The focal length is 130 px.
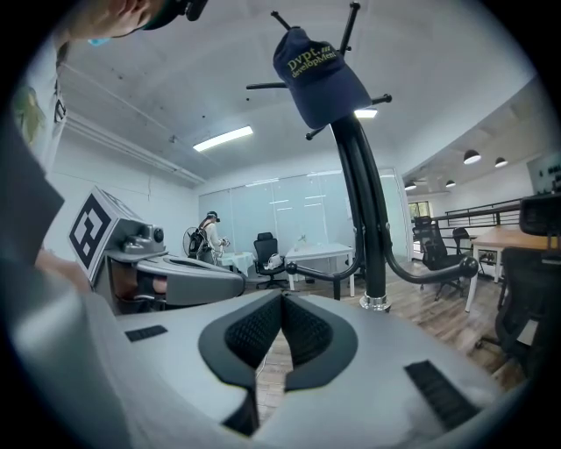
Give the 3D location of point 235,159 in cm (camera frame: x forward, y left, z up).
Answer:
(351.2, 131.6, 185.1)

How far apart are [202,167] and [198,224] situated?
1819 millimetres

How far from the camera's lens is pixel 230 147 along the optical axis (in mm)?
3076

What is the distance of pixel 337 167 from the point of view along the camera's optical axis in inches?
115.63

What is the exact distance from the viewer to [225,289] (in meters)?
0.12

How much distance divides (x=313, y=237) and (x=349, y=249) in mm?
1158

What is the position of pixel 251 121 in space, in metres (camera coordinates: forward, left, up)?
(2.384, 0.630, 2.172)

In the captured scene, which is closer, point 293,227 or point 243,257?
point 243,257

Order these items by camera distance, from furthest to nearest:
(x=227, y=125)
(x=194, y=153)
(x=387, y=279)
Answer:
(x=194, y=153) → (x=227, y=125) → (x=387, y=279)

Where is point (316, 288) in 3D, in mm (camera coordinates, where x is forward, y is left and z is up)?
(2355, -689, -1273)

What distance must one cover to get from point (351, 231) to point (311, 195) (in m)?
1.25

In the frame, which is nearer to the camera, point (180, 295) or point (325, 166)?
point (180, 295)

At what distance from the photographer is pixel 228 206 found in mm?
3500

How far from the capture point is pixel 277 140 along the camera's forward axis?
303.9cm

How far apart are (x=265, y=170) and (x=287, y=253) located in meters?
2.20

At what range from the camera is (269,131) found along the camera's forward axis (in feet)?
8.91

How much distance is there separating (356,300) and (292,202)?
238.0 centimetres

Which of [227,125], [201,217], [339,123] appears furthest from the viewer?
[201,217]

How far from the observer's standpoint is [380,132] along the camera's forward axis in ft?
7.98

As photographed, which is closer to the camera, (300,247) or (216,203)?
(300,247)

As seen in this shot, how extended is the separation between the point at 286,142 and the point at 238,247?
9.836ft

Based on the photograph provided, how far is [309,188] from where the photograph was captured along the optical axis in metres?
3.06

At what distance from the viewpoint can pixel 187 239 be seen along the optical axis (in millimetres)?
3272
